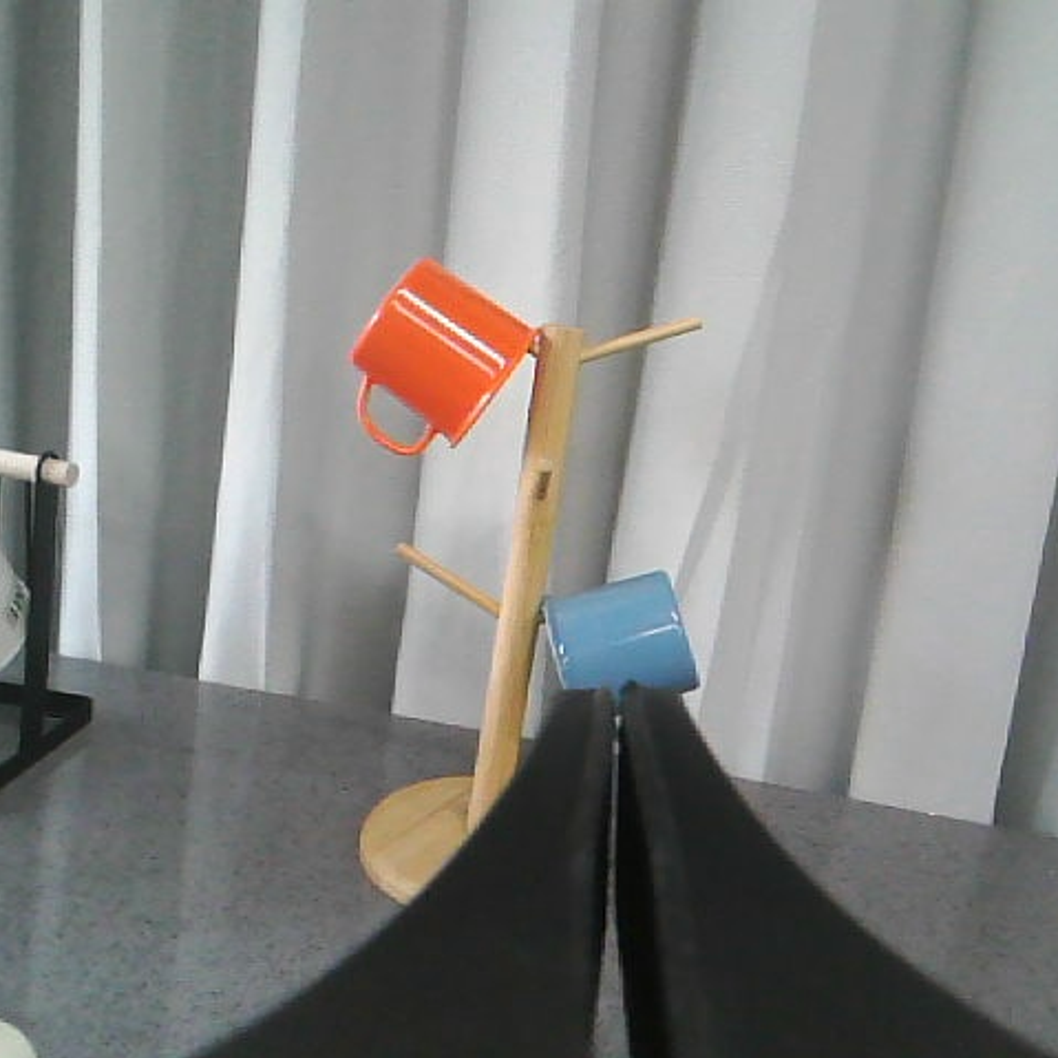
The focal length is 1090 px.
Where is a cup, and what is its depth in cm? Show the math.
Position in the image: (438, 343)
Edges: (368, 326), (487, 406)
Span in the image = sqrt((487 - 368)^2 + (406 - 326)^2) = 143 px
Physical span: about 6.8 cm
Distance from the camera = focal length * physical span / span in the image = 1090 * 6.8 / 143 = 51.8 cm
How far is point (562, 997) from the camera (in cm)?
6.1
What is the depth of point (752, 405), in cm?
67.1
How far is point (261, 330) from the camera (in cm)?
68.0
